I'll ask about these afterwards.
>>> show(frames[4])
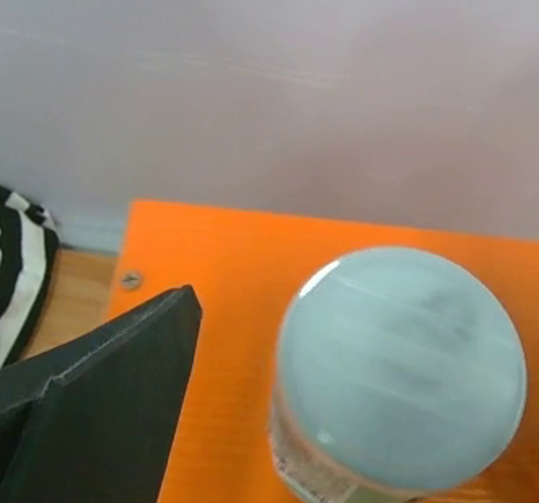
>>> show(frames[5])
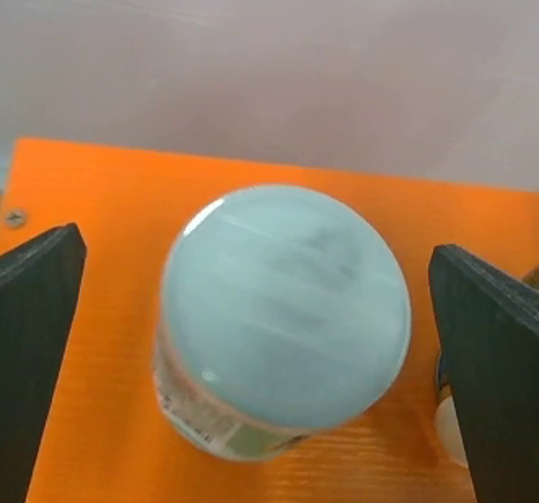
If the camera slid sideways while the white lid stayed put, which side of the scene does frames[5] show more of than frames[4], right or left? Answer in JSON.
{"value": "right"}

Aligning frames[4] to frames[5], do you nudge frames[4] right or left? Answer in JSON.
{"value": "left"}

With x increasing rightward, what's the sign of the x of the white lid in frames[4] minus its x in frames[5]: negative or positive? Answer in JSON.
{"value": "positive"}

